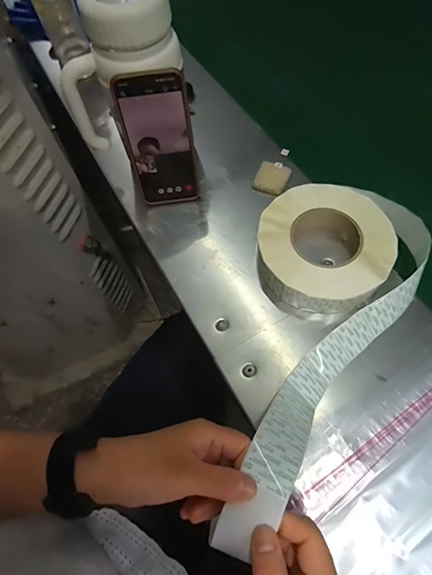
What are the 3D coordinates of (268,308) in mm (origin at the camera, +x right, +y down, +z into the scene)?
(61, 25, 409)

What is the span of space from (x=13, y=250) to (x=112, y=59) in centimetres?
38.9

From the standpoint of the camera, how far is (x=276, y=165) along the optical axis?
48.6 cm

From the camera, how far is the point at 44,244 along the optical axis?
0.64 meters

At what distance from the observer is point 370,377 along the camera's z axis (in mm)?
366

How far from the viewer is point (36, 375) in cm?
102.7

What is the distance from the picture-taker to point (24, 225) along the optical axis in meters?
0.58

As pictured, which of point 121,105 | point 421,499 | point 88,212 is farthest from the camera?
point 88,212

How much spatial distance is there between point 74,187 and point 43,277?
0.19 m

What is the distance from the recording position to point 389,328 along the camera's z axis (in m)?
0.39

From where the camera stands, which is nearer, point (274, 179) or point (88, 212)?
point (274, 179)

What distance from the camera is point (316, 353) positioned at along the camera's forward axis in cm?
36.6

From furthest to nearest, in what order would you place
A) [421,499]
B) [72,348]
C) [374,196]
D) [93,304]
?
1. [72,348]
2. [93,304]
3. [374,196]
4. [421,499]

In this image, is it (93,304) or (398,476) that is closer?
(398,476)

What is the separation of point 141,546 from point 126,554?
0.01m

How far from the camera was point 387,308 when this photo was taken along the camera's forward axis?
0.37 meters

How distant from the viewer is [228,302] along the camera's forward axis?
413 millimetres

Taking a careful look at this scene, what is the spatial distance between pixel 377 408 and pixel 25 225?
572mm

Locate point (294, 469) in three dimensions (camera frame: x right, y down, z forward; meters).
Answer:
(0.059, 0.135, 0.260)

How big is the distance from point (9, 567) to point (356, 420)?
0.990ft

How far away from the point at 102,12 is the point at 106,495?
0.40m

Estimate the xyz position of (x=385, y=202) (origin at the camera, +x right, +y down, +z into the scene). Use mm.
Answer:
(205, -103, 419)
